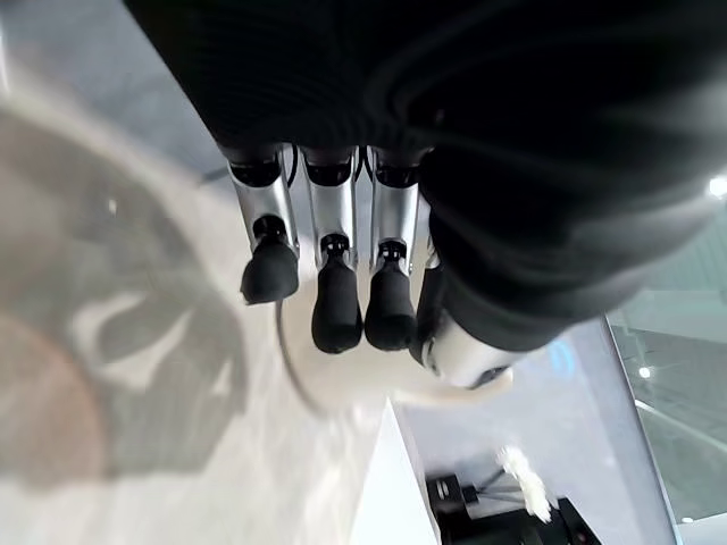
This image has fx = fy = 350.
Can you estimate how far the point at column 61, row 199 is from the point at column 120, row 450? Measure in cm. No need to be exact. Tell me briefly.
About 9 centimeters.
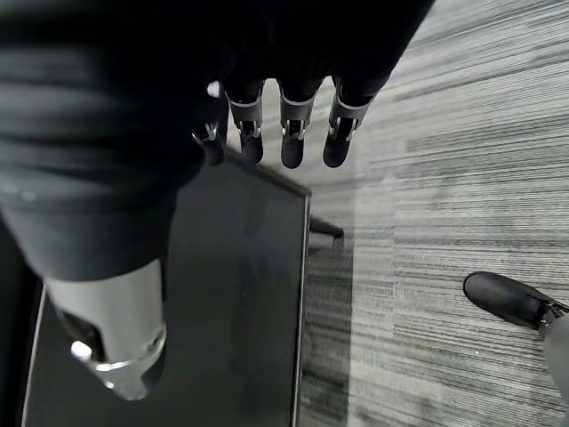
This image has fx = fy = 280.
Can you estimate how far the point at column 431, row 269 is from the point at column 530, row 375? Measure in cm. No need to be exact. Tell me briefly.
About 22 centimeters.
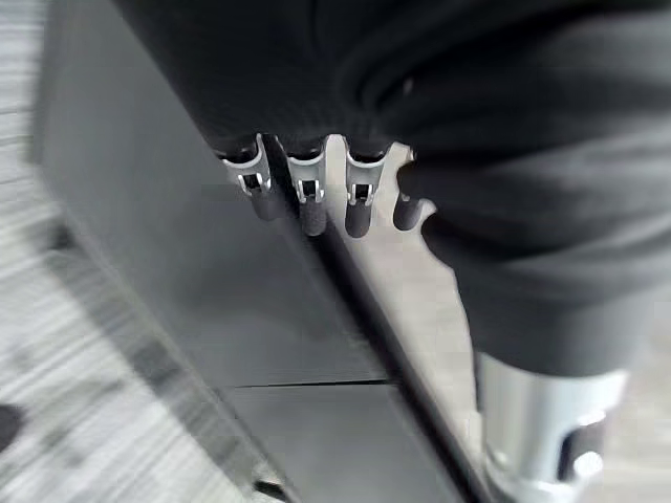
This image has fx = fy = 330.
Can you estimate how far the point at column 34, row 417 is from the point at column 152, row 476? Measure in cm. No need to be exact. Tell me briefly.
About 23 centimeters.
